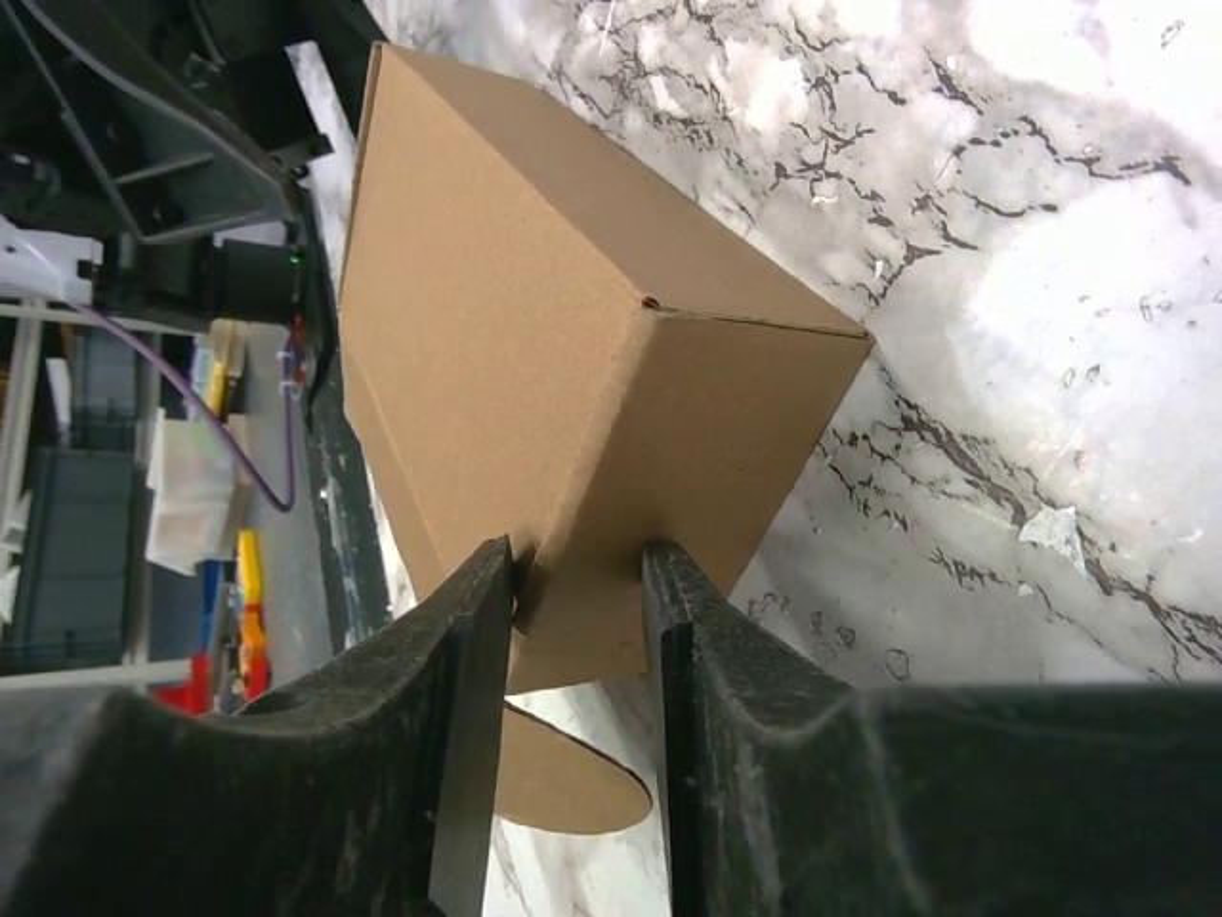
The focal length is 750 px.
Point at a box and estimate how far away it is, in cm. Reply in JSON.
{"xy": [587, 377], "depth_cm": 12.6}
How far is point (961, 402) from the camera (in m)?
0.125
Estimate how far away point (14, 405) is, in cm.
226.9
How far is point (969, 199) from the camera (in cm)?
12.4
